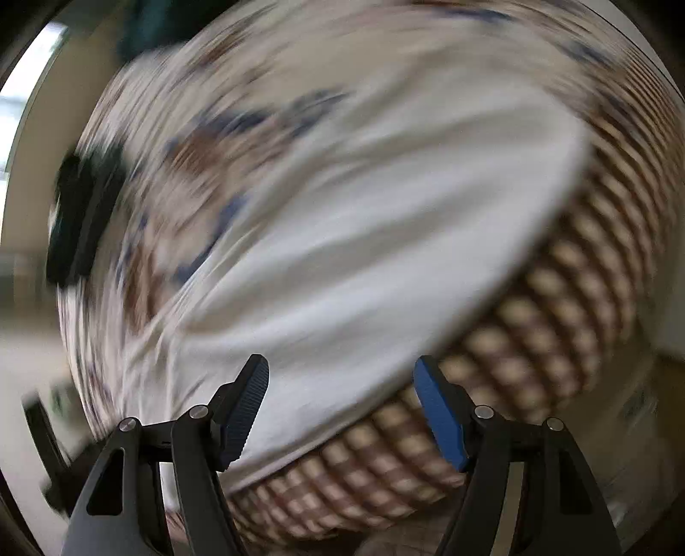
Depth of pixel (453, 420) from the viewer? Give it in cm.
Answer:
roughly 7.1 centimetres
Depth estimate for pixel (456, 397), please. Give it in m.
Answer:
roughly 0.083 metres
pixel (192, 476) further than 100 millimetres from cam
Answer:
no
